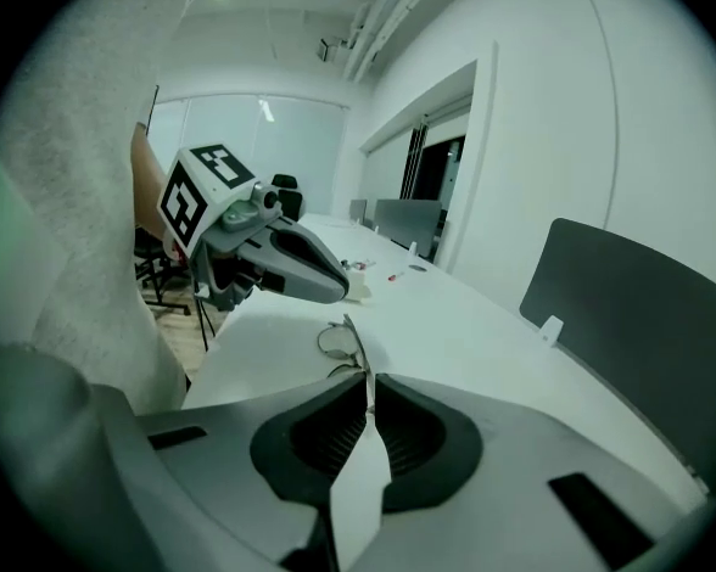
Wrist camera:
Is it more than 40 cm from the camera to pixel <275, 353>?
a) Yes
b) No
b
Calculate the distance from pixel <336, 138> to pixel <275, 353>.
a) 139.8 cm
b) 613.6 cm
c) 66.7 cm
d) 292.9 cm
d
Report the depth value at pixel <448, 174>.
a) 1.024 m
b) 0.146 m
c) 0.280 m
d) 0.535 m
a
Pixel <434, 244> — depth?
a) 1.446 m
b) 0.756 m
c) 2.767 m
b
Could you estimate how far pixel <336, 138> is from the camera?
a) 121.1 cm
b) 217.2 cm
b
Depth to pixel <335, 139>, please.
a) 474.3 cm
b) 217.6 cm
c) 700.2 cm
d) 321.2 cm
b
